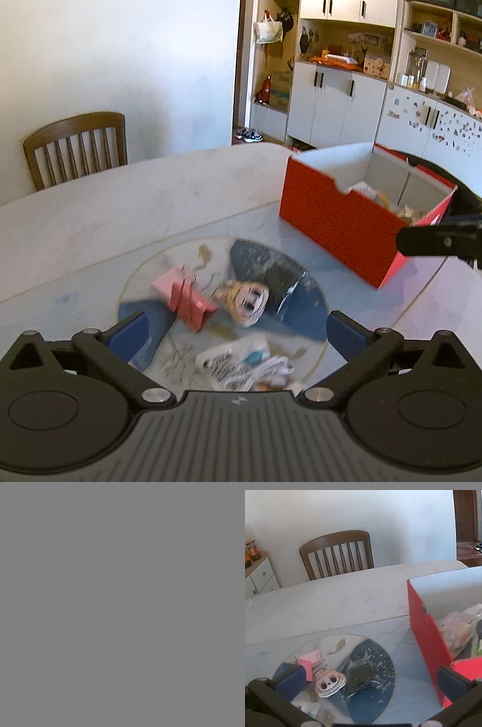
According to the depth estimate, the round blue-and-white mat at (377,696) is 303 mm from the camera.
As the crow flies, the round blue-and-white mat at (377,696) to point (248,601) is 656 mm.
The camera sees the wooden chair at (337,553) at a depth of 1315 mm.
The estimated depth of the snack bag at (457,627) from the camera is 286 mm.
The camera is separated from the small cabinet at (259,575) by 1135 mm.
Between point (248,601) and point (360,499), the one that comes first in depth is point (248,601).
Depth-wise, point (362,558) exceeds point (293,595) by 647 mm.
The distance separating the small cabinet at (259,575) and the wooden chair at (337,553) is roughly 526 mm.
